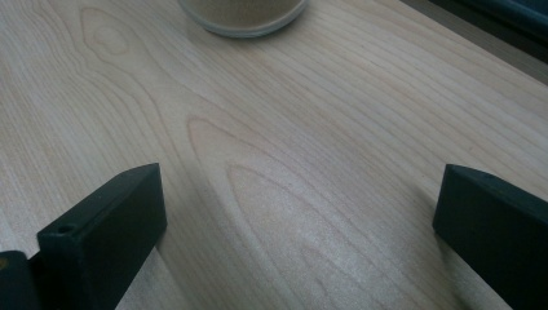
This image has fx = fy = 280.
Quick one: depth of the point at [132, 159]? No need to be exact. 9 cm
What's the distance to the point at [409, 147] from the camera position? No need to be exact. 9 cm
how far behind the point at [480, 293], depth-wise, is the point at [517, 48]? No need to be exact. 4 cm
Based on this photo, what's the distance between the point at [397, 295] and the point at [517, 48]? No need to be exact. 11 cm
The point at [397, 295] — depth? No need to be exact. 7 cm
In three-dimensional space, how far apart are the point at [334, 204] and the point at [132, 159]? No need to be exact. 6 cm
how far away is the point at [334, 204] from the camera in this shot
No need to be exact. 8 cm
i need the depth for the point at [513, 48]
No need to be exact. 11 cm
